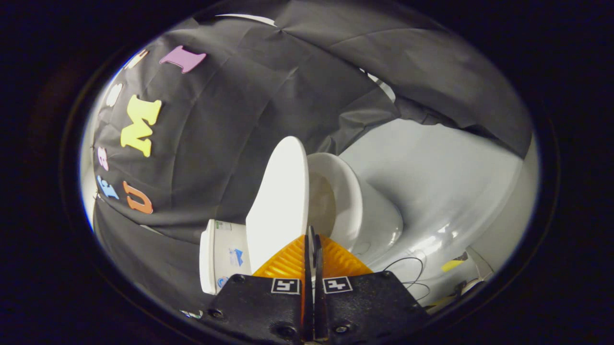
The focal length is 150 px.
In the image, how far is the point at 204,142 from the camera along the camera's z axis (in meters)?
0.693

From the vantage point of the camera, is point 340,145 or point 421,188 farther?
point 340,145

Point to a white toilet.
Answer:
(355, 211)

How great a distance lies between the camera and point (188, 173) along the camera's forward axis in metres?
0.750

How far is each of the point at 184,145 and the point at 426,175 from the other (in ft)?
3.999

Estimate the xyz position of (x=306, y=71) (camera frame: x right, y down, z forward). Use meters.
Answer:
(-0.024, -0.567, 0.578)

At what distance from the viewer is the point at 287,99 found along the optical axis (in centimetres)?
71.3

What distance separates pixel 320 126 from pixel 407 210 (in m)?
0.695

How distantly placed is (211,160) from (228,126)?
26.1 centimetres

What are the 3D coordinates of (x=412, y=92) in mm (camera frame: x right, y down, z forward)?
(366, -340, 384)

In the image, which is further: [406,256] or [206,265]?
[406,256]

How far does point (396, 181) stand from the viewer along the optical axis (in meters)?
0.617

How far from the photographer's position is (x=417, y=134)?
606 mm

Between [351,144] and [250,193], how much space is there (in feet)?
2.576

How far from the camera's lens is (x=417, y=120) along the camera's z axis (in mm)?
589

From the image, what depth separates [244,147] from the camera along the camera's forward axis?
32.22 inches

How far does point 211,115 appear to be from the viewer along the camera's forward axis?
625 millimetres

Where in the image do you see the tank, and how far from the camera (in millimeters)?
(223,257), 387 millimeters

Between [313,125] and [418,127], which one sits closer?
[418,127]
